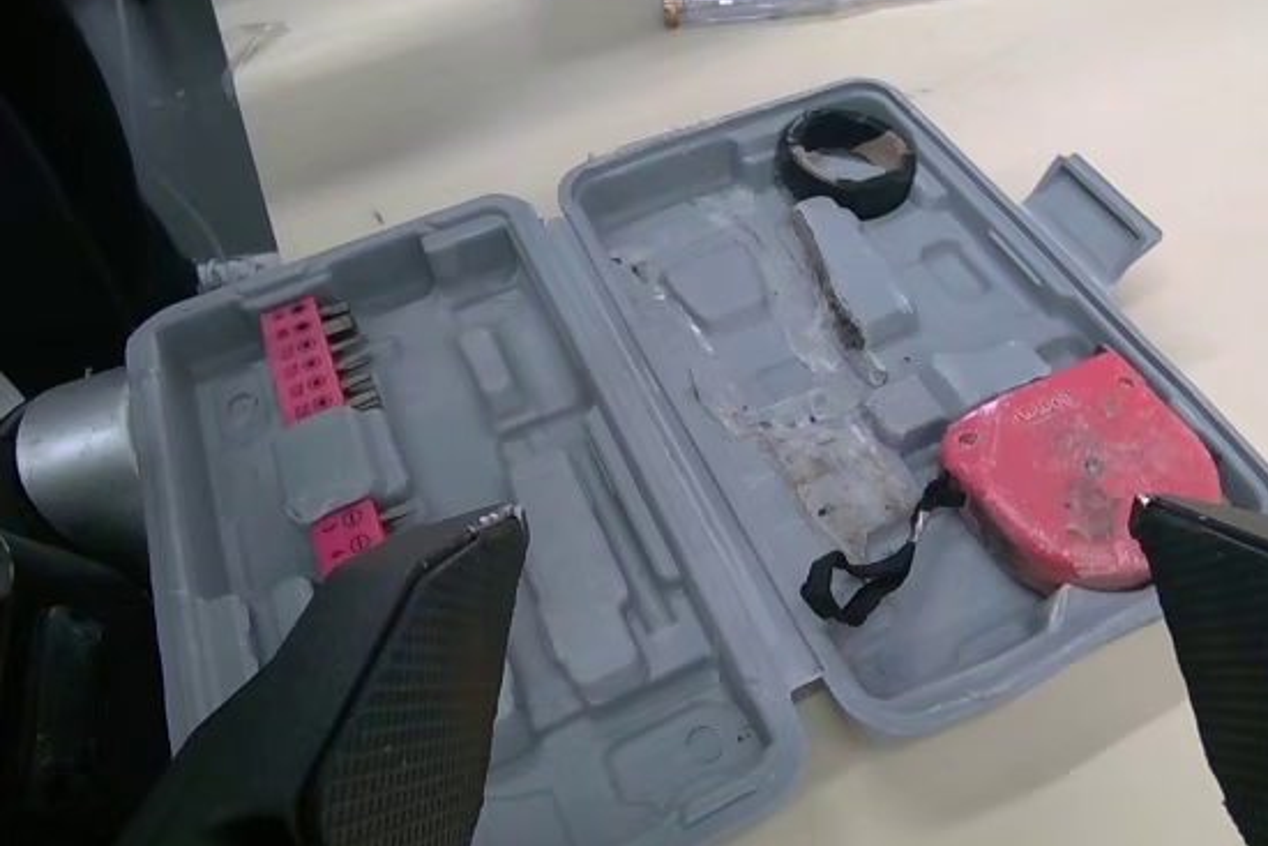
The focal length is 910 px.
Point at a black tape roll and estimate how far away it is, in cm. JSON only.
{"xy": [826, 130], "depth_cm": 30.2}
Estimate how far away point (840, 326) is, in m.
0.262
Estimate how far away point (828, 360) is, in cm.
25.6
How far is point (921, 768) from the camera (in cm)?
19.6
